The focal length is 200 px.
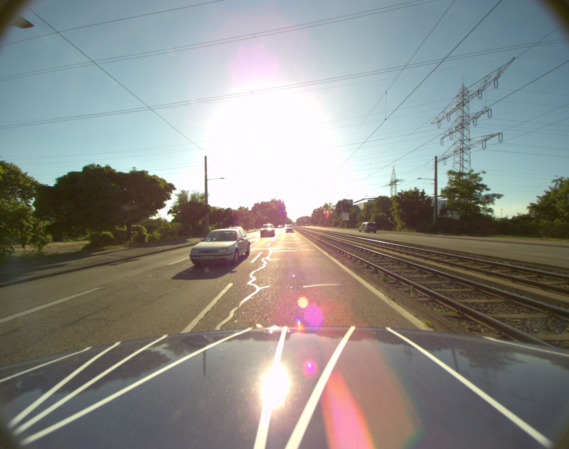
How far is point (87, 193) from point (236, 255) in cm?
1101

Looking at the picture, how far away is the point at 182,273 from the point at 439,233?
33074 mm

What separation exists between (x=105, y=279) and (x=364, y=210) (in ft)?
239

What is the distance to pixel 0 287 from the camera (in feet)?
18.9

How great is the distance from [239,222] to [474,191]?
44.8 m

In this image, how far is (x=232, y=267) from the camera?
7878 mm

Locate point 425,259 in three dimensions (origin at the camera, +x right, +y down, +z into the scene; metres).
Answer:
(6.18, 1.45, 8.81)

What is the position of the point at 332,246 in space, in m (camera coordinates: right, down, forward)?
(3.62, 1.53, 15.44)

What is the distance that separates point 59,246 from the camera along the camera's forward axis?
73854mm

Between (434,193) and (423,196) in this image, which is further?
(423,196)

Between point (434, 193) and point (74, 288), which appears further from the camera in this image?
point (434, 193)

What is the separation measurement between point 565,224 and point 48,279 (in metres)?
37.4

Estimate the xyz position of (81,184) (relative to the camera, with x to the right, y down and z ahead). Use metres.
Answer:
(-11.42, -2.39, 11.15)

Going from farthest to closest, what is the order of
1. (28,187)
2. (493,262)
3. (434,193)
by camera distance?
1. (434,193)
2. (28,187)
3. (493,262)

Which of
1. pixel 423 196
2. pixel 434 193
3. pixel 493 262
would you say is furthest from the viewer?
pixel 423 196

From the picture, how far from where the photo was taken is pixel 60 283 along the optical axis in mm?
6438

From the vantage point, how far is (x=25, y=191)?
2202cm

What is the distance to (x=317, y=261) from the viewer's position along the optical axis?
8.76 meters

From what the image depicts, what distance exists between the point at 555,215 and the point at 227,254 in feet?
94.8

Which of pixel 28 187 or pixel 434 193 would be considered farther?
pixel 434 193

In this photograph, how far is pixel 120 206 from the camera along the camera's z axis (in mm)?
13607

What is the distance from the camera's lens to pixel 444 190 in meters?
28.0

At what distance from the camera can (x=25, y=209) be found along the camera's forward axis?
19922 mm
